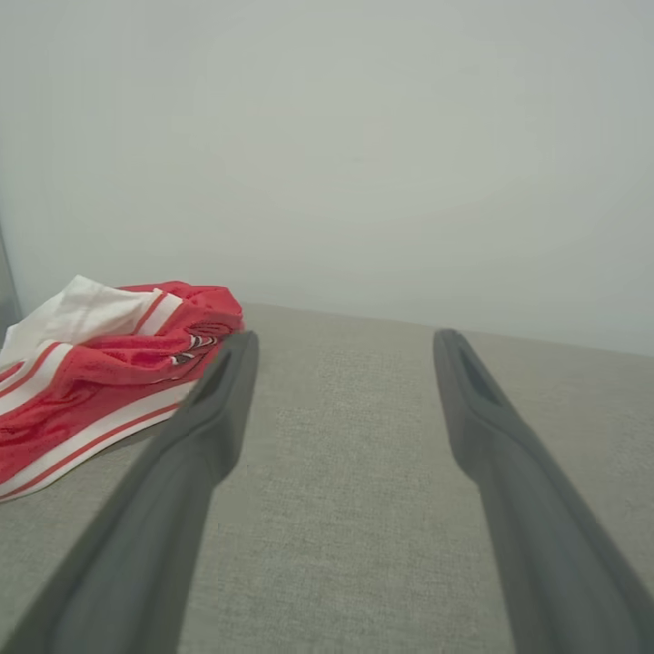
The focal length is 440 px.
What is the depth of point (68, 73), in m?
0.60
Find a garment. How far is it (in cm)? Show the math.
Position in the image: (106, 352)
Endpoints: (24, 318), (118, 440)
Apparent size = sqrt((118 - 24)^2 + (440 - 318)^2) = 154 px
Real size: about 10.3 cm
Distance from the camera = focal length * real size / apparent size = 440 * 10.3 / 154 = 29.4 cm
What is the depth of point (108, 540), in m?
0.06
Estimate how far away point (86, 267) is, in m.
0.72
